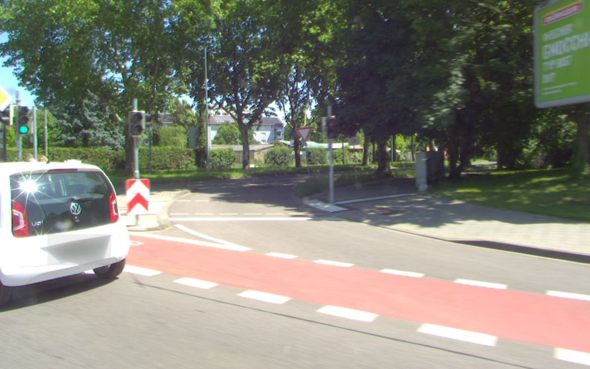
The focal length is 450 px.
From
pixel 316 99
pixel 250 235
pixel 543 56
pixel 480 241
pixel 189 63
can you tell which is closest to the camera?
pixel 480 241

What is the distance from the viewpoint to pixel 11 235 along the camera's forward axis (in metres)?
4.44

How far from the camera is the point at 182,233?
9.51 meters

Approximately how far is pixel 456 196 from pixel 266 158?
5336 centimetres

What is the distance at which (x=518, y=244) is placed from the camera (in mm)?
8090

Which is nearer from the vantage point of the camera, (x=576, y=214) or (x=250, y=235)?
(x=250, y=235)

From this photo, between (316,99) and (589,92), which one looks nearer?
(589,92)

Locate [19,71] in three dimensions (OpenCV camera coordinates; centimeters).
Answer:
(-1989, -780, 3206)

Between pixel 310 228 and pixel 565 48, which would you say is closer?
pixel 310 228

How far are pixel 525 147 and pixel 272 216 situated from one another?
25949mm

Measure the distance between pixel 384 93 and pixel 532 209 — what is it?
806 centimetres

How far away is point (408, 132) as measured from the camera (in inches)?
773

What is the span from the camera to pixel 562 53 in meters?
12.2

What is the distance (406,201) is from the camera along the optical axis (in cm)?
1541

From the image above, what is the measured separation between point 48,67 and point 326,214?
95.3 feet

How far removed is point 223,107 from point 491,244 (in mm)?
36543

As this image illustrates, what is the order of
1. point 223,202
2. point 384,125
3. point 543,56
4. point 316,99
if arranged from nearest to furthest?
point 543,56 < point 223,202 < point 384,125 < point 316,99

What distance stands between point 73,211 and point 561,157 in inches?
1333

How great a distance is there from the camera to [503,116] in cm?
2112

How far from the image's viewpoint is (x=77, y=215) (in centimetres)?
475

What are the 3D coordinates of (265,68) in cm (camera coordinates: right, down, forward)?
(-241, -914, 3653)

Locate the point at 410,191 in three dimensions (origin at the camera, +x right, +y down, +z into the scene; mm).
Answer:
(4587, 268, 18010)

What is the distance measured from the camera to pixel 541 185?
15.7m
